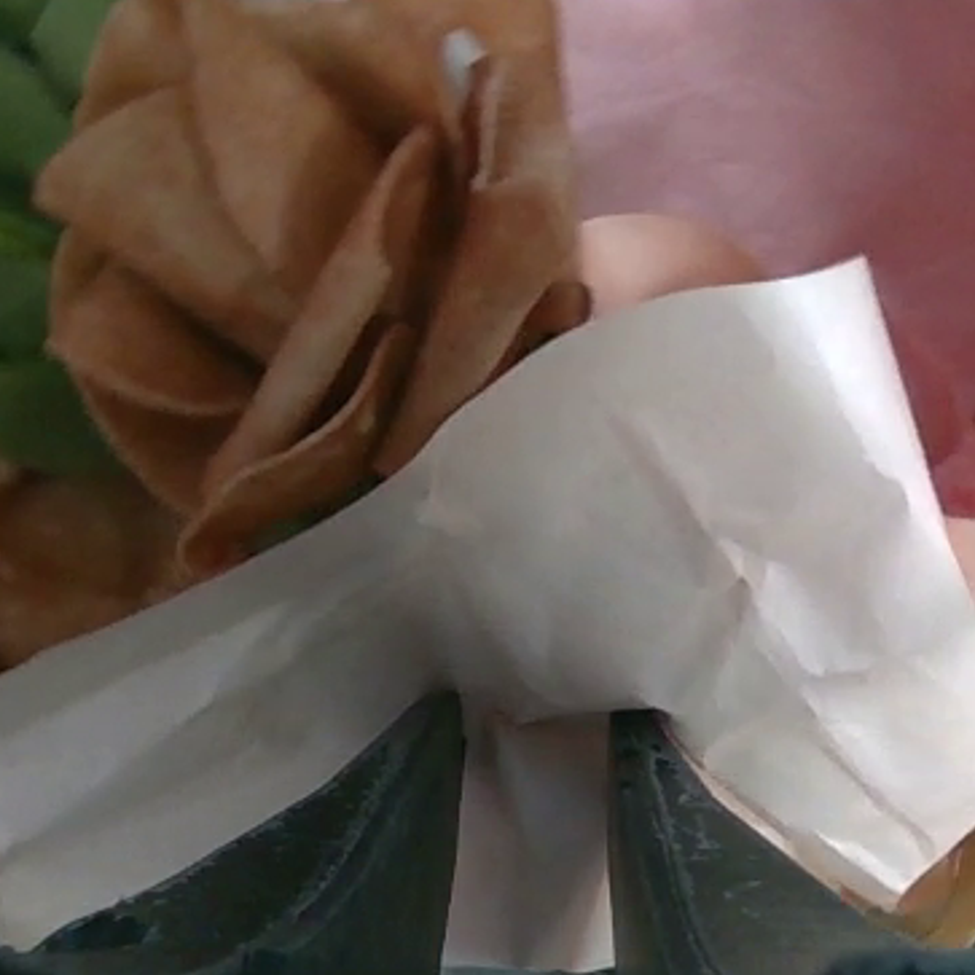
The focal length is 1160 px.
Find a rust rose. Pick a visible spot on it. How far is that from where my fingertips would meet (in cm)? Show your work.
Where the fingertips would meet: pixel (532, 726), depth ≈ 14.9 cm
Rust rose: pixel (310, 194), depth ≈ 9.5 cm
Ahead = object depth − fingertip depth = 9.5 − 14.9 = -5.4 cm
Right of the fingertips ≈ -1.6 cm
Down from the fingertips ≈ -5.0 cm
Straight-line distance = √(ahead² + right² + down²) = √((-5.4)² + (-1.6)² + (-5.0)²) = 7.5 cm
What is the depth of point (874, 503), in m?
0.107
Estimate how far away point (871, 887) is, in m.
0.139
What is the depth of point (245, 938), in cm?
7.6
